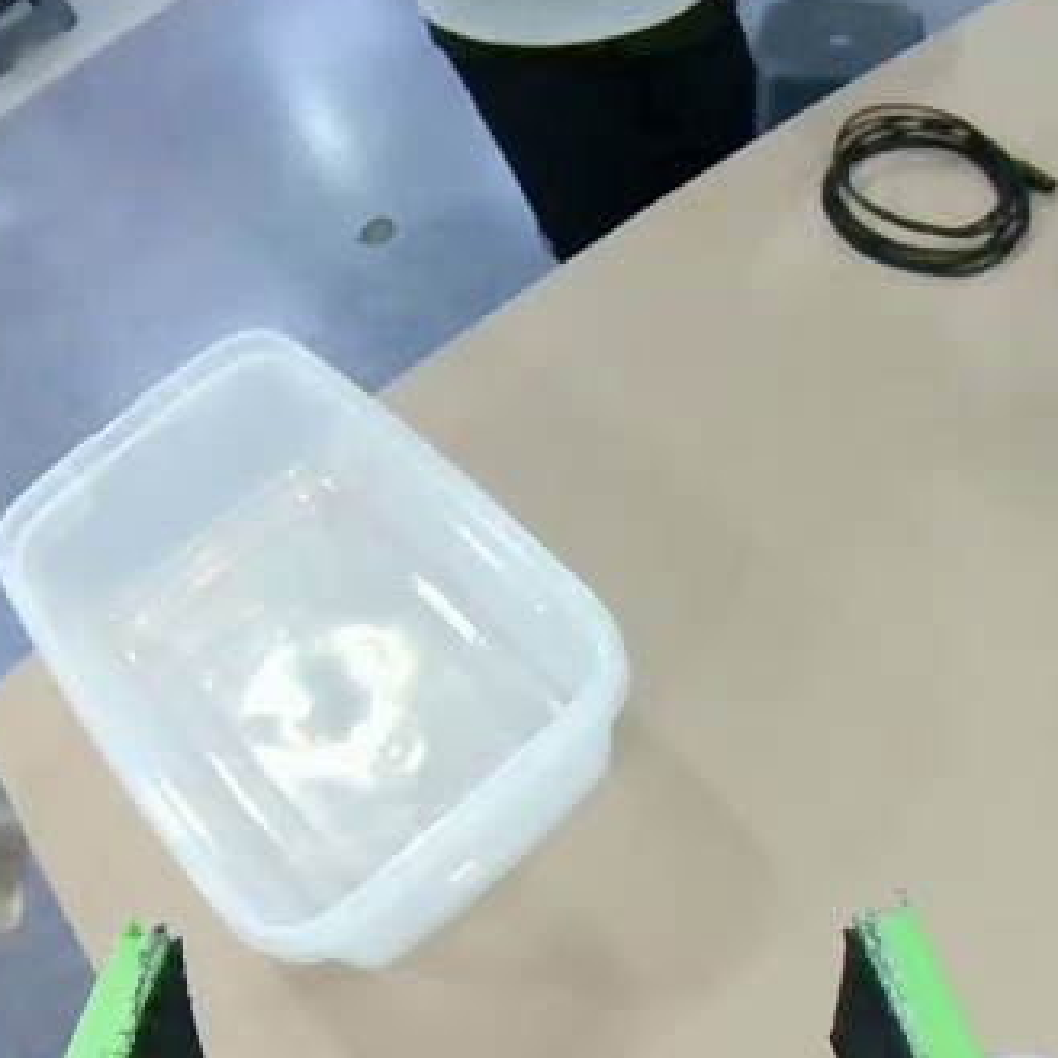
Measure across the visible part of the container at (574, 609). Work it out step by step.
Real size ≈ 21.5 cm
Edges: (129, 792), (490, 497)
Size in the image = √((490 - 129)² + (792 - 497)²) = 466 px
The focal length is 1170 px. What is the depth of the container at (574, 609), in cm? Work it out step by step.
Distance from the camera = focal length × real size / size in the image = 1170 × 21.5 / 466 = 54.0 cm
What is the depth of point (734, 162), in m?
0.800
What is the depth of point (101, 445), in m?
0.629
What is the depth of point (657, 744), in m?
0.590
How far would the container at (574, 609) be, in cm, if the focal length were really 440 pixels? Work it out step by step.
Distance from the camera = focal length × real size / size in the image = 440 × 21.5 / 466 = 20.3 cm
